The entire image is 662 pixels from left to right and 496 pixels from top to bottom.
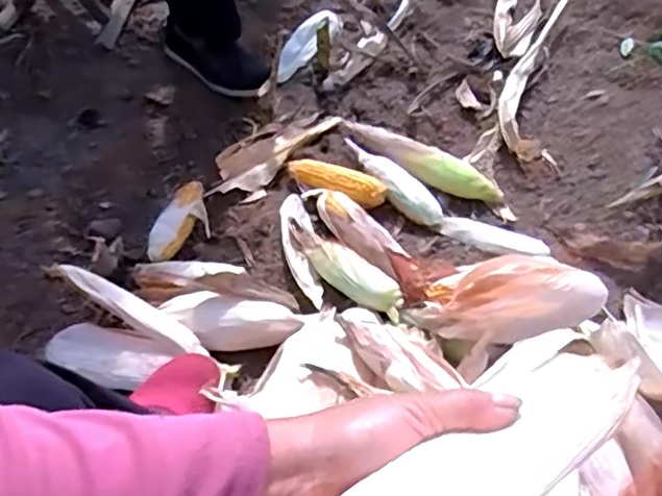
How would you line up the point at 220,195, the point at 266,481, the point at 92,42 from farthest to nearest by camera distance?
the point at 92,42 → the point at 220,195 → the point at 266,481

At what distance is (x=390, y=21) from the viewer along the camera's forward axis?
1404 mm

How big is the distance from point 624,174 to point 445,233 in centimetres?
32.1

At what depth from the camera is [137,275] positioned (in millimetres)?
946

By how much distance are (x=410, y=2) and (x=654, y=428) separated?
40.19 inches

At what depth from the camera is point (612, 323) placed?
2.674 ft

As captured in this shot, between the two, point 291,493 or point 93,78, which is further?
point 93,78

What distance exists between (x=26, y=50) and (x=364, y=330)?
0.867 metres

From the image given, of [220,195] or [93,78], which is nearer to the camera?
[220,195]

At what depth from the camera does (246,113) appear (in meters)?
1.211

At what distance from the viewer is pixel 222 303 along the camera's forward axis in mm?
851

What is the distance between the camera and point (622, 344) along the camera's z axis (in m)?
0.797

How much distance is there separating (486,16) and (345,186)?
59.1cm

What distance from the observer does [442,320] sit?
2.607ft

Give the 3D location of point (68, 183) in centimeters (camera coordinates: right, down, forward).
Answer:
(-43.1, -10.5, 108.6)

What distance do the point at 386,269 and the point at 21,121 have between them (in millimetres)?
727

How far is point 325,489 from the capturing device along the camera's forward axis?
293mm

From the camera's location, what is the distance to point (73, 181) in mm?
1090

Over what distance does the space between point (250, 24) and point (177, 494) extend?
48.91 inches

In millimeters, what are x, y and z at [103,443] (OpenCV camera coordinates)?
(-95, 81, 276)

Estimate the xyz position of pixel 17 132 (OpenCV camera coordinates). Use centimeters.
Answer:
(-55.0, -20.2, 116.2)

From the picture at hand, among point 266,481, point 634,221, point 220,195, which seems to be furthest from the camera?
point 220,195

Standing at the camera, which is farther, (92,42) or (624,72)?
(92,42)
